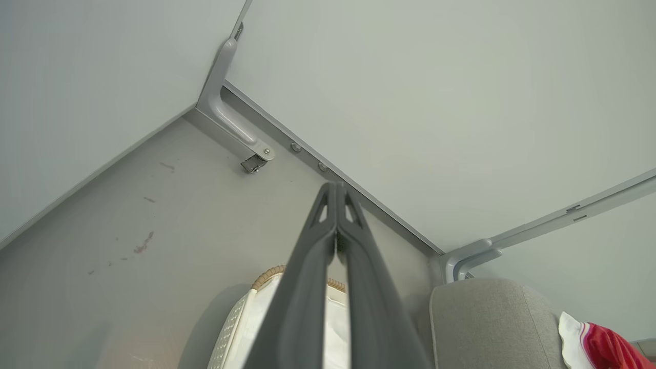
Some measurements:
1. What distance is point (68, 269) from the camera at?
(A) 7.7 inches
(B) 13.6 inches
B
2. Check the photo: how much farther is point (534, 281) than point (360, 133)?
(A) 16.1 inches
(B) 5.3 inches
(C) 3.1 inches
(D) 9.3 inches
D
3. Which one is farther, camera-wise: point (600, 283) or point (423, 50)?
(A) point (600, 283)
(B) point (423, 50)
A
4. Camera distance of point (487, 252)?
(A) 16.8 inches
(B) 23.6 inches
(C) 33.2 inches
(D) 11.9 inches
C
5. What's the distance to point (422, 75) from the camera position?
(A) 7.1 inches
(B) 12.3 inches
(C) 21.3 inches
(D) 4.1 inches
C
